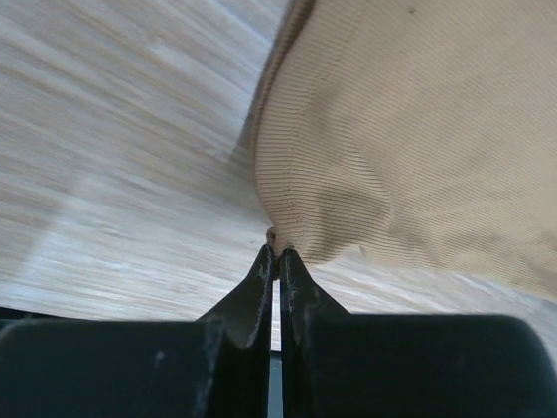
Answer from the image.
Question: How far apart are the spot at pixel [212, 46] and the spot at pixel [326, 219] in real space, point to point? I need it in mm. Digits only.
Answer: 86

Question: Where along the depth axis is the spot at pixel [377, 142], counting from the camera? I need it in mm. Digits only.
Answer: 158

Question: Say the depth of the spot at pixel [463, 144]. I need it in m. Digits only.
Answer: 0.173

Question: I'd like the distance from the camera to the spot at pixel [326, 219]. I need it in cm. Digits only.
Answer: 17.0

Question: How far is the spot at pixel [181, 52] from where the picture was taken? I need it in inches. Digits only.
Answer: 4.5

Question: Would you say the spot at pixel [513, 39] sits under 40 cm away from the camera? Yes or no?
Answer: Yes.

